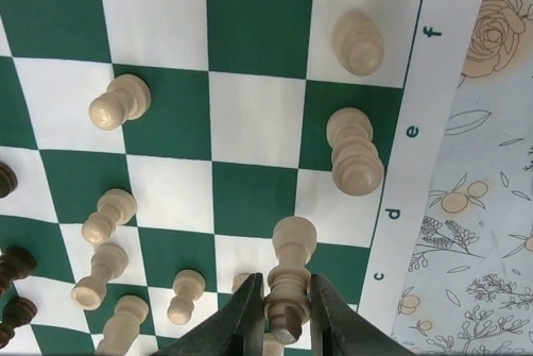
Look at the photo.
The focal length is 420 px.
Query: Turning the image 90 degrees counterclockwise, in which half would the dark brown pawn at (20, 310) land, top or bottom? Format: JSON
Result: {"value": "bottom"}
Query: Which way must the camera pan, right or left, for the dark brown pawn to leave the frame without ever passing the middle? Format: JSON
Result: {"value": "right"}
